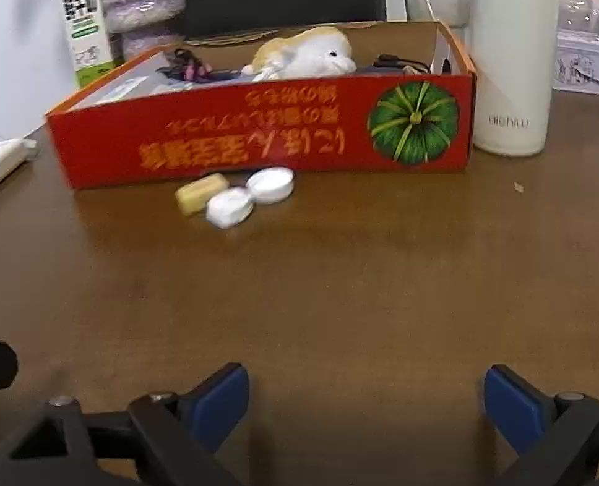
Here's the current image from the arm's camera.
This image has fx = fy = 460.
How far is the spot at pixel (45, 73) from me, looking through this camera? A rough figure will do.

77 centimeters

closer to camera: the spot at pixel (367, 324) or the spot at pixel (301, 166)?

the spot at pixel (367, 324)

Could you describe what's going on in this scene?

A gripper with blue pads is open over a brown tabletop. Ahead of it are a small yellowish block and two small round white objects, in front of a red cardboard box with a plush toy and some cables inside. A tall white bottle stands to the right of the box, with other items in the background.

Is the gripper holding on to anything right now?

No, the gripper's jaws are open with nothing between them.

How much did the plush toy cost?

The photo can't show its price.

